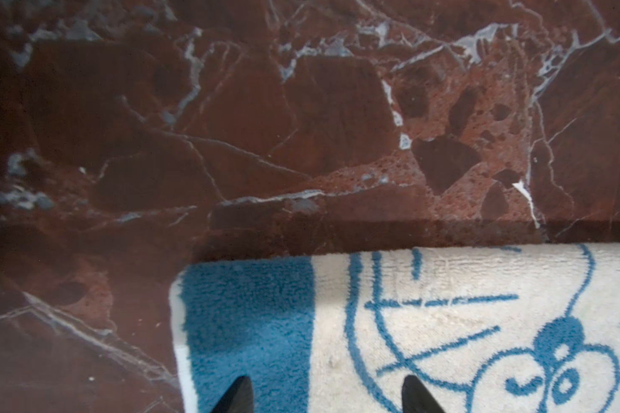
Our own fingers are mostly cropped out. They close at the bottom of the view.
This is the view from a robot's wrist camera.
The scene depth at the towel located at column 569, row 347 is 14.8 cm.
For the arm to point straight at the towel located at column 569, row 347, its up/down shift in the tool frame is 2.9 cm down.
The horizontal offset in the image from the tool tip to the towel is 12.8 cm to the right.
